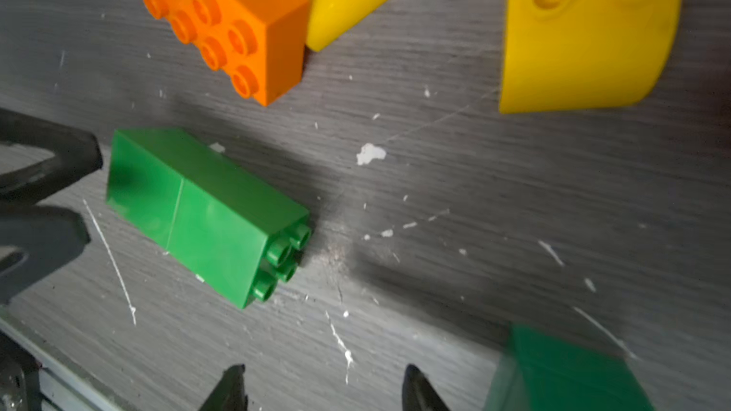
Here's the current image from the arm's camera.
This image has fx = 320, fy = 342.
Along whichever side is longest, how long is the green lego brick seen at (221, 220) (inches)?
3.4 inches
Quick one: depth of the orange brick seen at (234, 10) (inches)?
3.7 inches
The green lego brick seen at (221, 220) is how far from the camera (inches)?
4.4 inches
